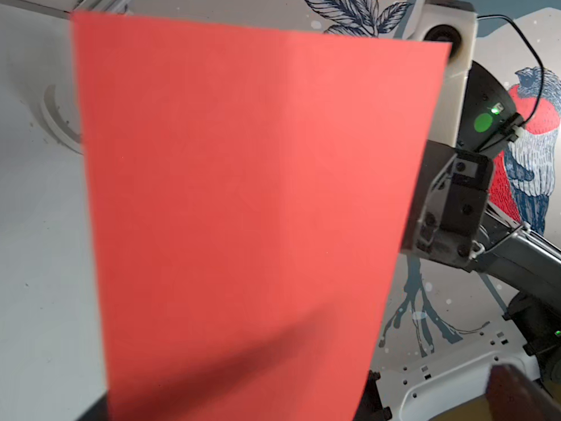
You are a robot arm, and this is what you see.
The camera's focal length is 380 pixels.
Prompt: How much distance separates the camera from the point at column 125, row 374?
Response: 7.5 centimetres

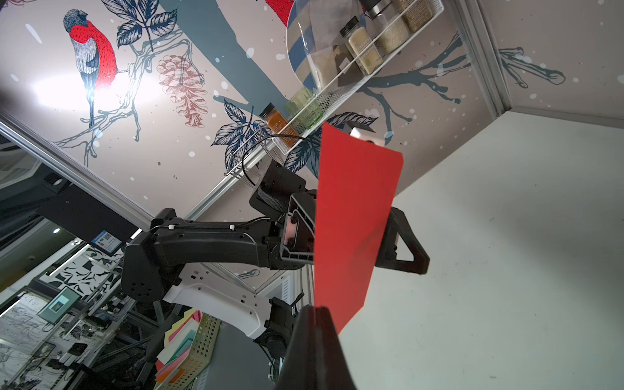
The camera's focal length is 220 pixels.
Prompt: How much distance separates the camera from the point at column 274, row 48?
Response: 55.8 centimetres

